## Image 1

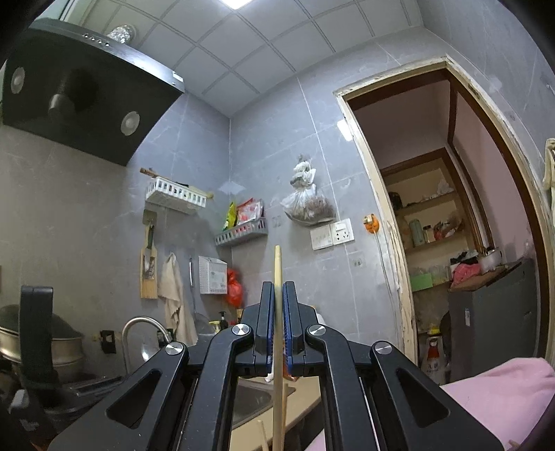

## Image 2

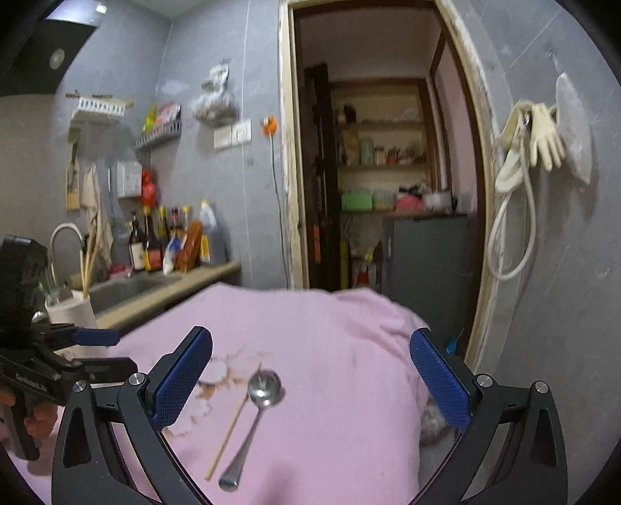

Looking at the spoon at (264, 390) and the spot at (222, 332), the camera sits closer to the spoon at (264, 390).
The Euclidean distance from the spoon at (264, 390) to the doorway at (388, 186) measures 199.8 cm.
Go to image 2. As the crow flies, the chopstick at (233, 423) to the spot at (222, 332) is 20.7 cm.
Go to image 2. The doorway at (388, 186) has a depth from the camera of 191.6 cm.
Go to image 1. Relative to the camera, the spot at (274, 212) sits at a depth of 99.9 cm.
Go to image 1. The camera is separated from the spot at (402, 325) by 58.4 cm.
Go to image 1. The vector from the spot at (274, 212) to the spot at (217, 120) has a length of 85.1 cm.
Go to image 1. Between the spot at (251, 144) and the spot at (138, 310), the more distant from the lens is the spot at (251, 144).
